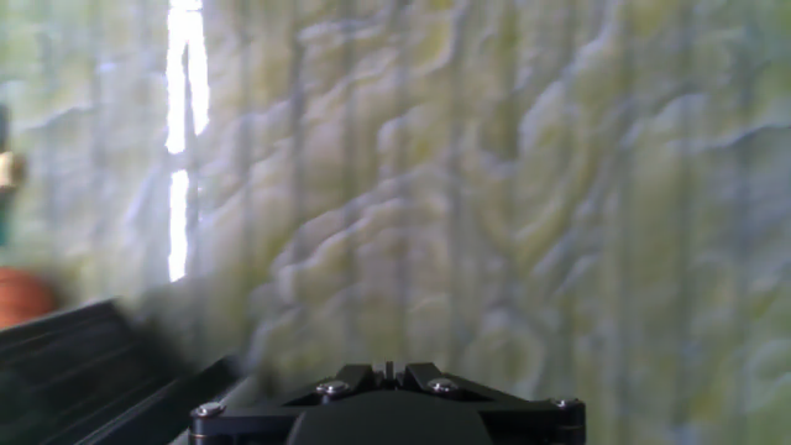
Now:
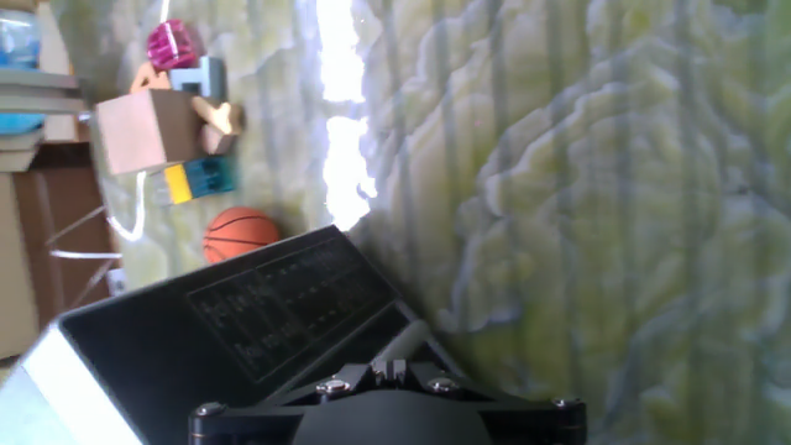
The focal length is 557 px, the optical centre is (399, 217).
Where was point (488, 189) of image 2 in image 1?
[281, 278]
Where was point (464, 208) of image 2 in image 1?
[256, 293]
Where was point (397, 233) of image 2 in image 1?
[184, 311]
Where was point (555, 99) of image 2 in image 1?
[347, 204]
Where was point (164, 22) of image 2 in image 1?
out of view
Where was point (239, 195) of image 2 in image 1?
[8, 253]
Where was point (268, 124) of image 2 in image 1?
[52, 181]
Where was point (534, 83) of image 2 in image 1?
[331, 186]
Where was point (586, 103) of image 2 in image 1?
[374, 212]
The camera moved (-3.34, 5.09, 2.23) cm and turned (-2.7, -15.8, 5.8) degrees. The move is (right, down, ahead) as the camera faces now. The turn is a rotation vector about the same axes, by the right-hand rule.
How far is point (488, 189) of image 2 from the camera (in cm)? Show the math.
Same point in image 1: (281, 278)
Lens distortion: small
Without the rotation = (281, 278) rotated by (2.7, 15.8, -5.8) degrees = (442, 254)
Disparity in y = 254 - 189 = 65 px
Pixels from centre = 254 - 217 = 37 px
Depth = (focal length × move down - pixels from centre × move ahead) / disparity = (557 × 5.09 - 37 × 2.23) / 65 = (2835.13 - 82.51) / 65 = 2752.62 / 65 = 42.3 cm
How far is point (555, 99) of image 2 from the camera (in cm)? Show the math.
Same point in image 1: (347, 204)
Lens distortion: small
Without the rotation = (347, 204) rotated by (2.7, 15.8, -5.8) degrees = (499, 175)
Disparity in y = 175 - 99 = 76 px
Pixels from centre = 175 - 217 = -42 px
Depth = (focal length × move down - pixels from centre × move ahead) / disparity = (557 × 5.09 - (-42) × 2.23) / 76 = (2835.13 - (-93.66)) / 76 = 2928.79 / 76 = 38.5 cm
